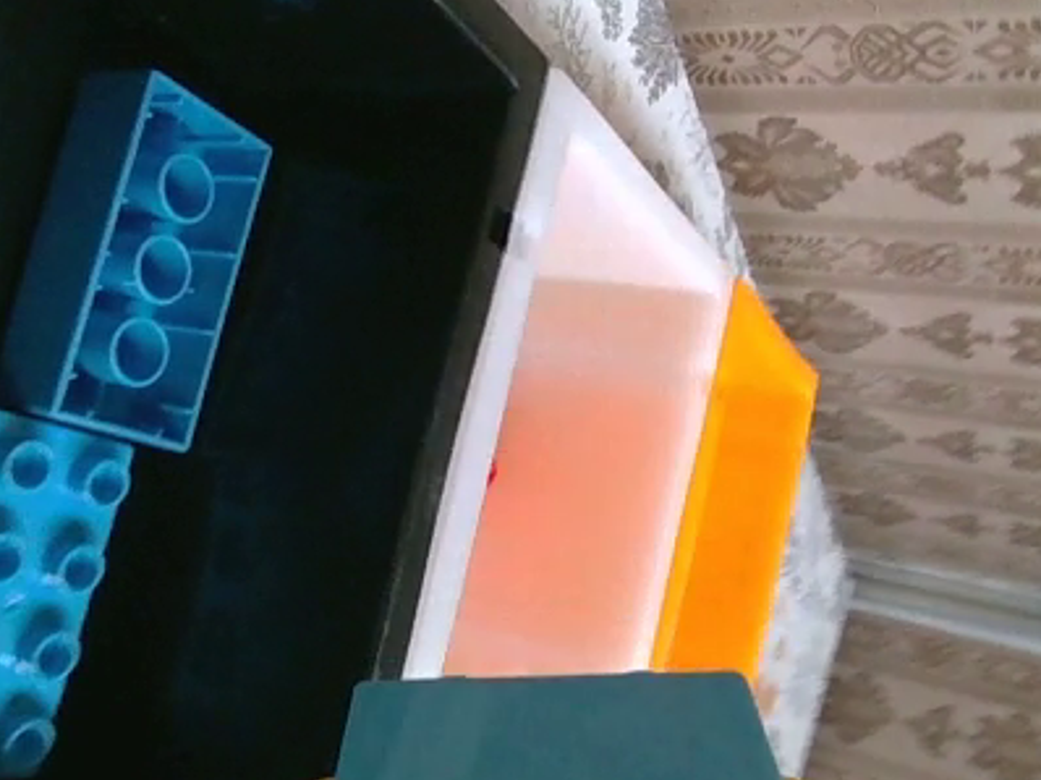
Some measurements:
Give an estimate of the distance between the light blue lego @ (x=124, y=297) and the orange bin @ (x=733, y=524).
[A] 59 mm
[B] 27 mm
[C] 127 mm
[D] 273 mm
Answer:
[D]
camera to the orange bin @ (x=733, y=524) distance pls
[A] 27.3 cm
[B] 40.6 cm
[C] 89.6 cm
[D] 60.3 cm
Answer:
[B]
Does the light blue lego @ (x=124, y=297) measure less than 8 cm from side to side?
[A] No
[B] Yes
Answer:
[B]
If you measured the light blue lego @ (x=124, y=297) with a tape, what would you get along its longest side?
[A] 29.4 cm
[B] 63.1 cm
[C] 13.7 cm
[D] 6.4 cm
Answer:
[D]
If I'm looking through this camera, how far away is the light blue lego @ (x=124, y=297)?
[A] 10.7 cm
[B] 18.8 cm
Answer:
[B]
